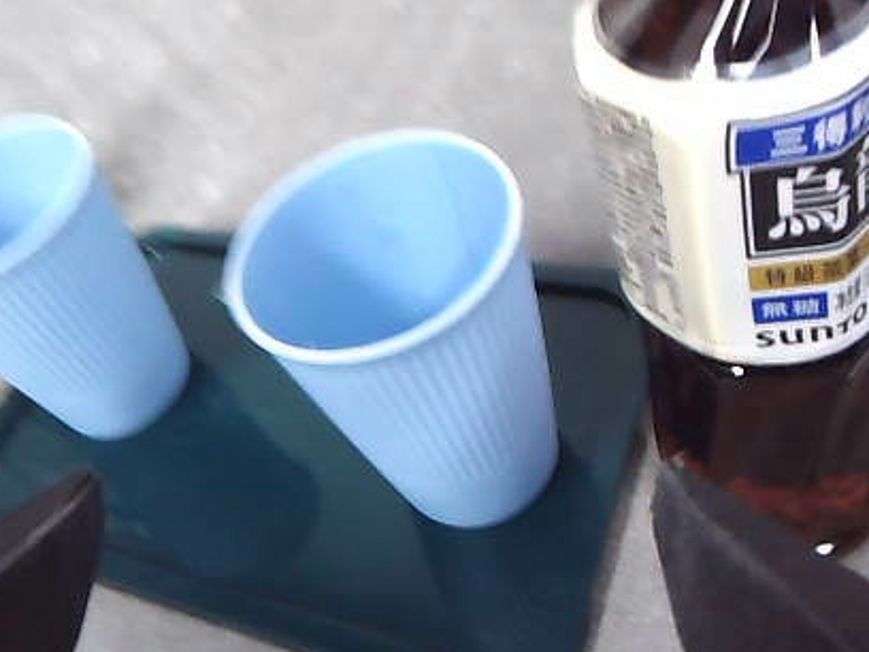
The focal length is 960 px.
Question: Give me the in-plane correction for aiming the gripper at the tea bottle @ 757,165. (Unit: cm) Return JSON. Positive means right and up.
Answer: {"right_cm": 6.6, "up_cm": 2.8}

Question: Along the approach direction, how far is the tea bottle @ 757,165 past the fingertips in cm? Return JSON.
Answer: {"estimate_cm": 6.0}

